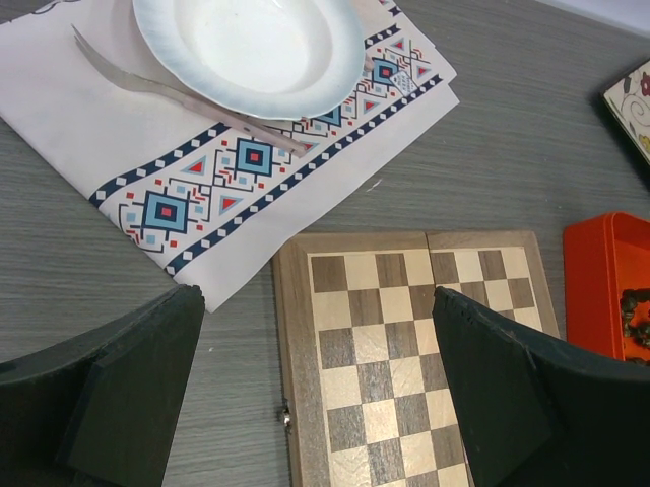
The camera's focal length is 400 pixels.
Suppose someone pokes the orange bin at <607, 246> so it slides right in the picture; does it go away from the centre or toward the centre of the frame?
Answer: Away from the centre
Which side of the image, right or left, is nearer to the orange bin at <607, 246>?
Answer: Right
